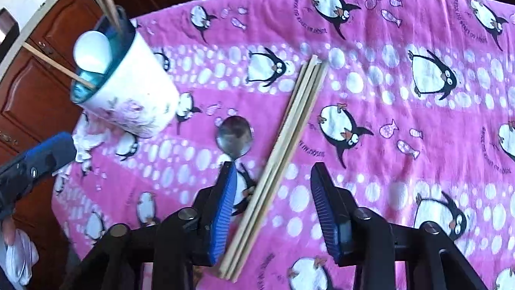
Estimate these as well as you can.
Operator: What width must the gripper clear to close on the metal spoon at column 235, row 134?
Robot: about 4.0 centimeters
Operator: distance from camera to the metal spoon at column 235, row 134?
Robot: about 23.1 centimeters
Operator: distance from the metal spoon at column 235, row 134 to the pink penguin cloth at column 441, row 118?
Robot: about 20.2 centimeters
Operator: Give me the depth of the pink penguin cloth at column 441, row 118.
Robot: about 17.8 centimeters
